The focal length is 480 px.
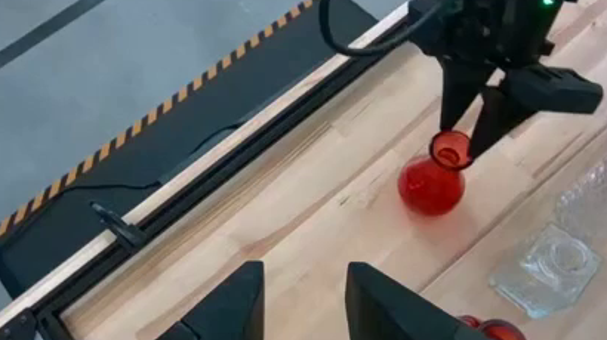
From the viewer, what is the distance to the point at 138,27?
178.8cm

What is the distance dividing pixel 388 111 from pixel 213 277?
28.6 cm

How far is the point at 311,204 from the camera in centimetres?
53.9

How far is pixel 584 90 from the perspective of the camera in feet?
1.126

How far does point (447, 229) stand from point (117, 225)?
13.91 inches

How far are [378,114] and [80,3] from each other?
1680mm

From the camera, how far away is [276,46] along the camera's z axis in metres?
1.701

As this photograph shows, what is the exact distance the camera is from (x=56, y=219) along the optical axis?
1.409m

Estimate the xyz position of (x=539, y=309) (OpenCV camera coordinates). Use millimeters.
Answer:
(201, 120, 417)

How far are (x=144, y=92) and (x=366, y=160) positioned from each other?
1285 mm

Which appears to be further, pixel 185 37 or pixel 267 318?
pixel 185 37

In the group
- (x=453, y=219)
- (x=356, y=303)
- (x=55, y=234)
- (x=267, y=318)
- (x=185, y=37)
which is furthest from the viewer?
(x=185, y=37)

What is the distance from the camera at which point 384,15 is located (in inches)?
70.38

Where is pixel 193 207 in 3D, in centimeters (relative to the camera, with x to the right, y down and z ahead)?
(-12.5, 4.3, 53.4)

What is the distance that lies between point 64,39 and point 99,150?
0.531m

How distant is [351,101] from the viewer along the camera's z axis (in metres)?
0.601

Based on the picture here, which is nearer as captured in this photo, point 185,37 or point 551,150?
point 551,150

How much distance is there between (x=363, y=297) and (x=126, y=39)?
1872 mm

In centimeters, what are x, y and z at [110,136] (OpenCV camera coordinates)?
(-64.9, -11.2, 157.2)

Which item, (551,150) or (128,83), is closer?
(551,150)

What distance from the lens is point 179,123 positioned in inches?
61.49

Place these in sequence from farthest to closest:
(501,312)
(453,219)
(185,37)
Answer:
(185,37) → (453,219) → (501,312)

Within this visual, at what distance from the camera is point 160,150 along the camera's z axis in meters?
1.514
